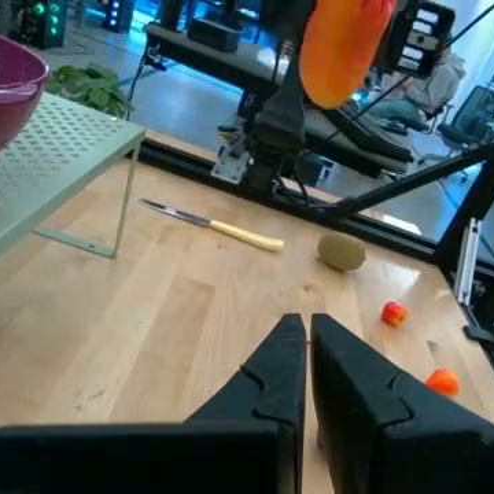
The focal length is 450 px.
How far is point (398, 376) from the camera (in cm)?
7.1
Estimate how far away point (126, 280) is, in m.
0.476
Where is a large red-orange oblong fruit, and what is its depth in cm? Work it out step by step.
Pixel: (346, 26)
Opposite edges: (306, 31), (372, 60)
Size in the image = sqrt((372 - 306)^2 + (60 - 31)^2) = 72 px
Physical size ≈ 4.7 cm
Distance from the camera = focal length * physical size / size in the image = 450 * 4.7 / 72 = 29.4 cm
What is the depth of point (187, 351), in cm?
41.6
